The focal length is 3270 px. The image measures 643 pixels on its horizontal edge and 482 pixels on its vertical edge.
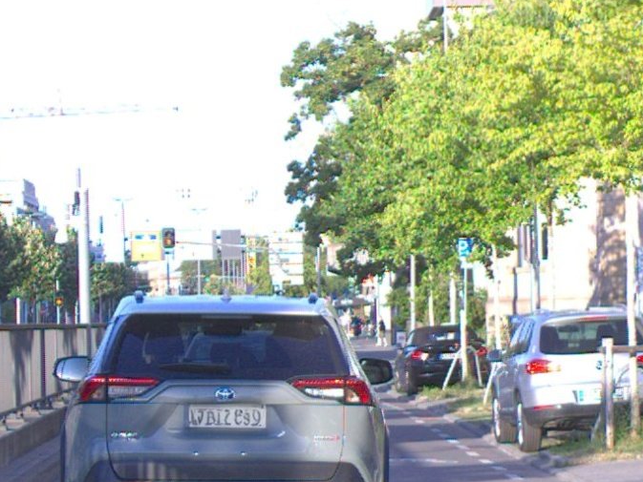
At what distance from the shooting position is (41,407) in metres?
33.5

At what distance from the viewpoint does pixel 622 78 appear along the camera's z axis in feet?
115

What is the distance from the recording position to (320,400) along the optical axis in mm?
17365

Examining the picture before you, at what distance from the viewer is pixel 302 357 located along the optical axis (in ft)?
59.1

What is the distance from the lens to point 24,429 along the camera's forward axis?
3069cm

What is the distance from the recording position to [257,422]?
17409mm

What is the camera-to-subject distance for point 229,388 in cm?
1735
